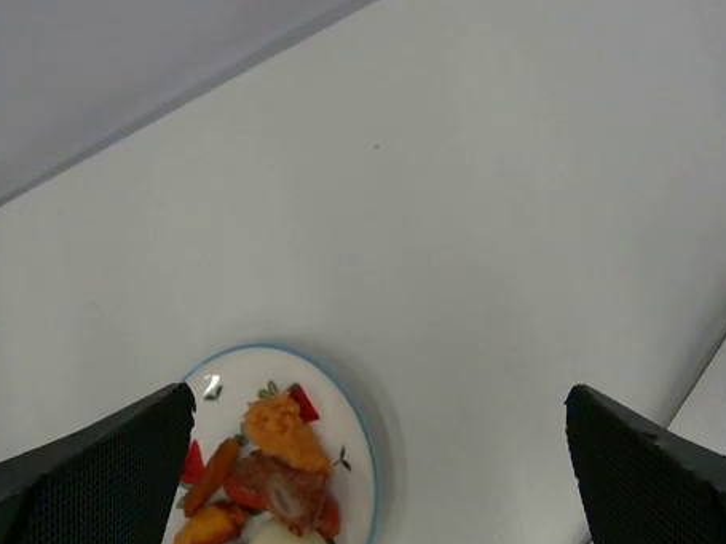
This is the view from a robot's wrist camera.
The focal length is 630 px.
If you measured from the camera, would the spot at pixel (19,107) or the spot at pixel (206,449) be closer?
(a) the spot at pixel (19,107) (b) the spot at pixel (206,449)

b

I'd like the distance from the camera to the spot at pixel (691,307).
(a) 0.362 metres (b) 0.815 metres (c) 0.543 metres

a

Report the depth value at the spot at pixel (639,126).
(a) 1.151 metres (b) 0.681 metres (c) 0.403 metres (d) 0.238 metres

c

